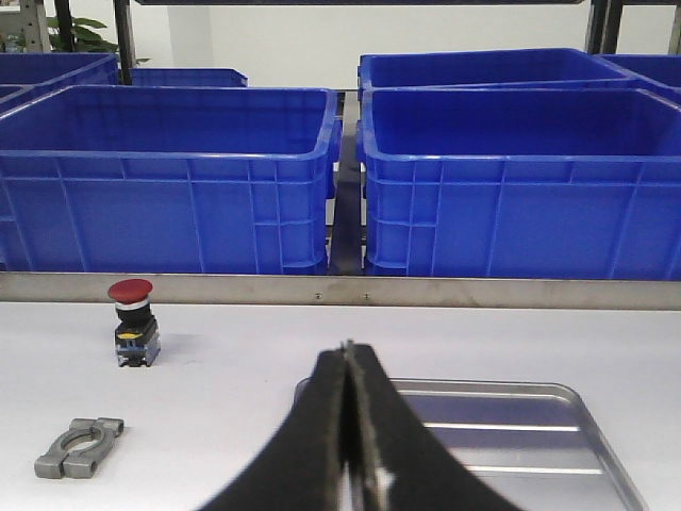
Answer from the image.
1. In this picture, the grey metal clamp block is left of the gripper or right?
My answer: left.
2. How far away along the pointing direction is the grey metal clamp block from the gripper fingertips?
0.186 m forward.
